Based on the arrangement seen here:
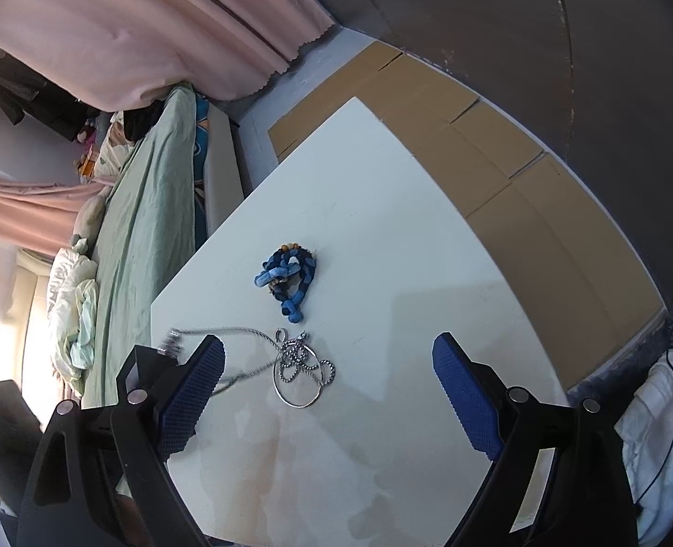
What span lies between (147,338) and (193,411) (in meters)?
0.43

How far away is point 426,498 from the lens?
0.423 feet

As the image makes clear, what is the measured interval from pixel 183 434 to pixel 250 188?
3.874ft

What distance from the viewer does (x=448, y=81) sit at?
0.71 m

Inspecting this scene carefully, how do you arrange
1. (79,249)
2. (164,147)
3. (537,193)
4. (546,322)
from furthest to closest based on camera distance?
(79,249) > (164,147) > (537,193) > (546,322)

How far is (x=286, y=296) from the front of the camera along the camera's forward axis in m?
0.23

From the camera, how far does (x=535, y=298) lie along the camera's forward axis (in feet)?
1.55

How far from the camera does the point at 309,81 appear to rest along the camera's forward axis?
1167mm

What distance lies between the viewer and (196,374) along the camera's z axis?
0.281 ft

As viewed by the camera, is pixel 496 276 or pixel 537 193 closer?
pixel 496 276

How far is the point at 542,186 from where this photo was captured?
1.657 ft

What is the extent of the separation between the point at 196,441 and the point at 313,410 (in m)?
0.19

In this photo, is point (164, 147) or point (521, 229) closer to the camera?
point (521, 229)

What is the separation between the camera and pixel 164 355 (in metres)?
0.31

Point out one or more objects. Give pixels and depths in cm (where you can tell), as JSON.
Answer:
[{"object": "raised pendant", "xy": [172, 339], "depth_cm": 34.4}, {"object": "blue beaded bracelet", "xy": [289, 275]}]

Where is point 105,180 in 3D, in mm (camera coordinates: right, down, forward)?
(-1508, -589, 1368)

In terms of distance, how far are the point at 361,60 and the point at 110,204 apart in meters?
1.55

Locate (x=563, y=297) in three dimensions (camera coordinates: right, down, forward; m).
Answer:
(0.444, 0.053, 0.435)
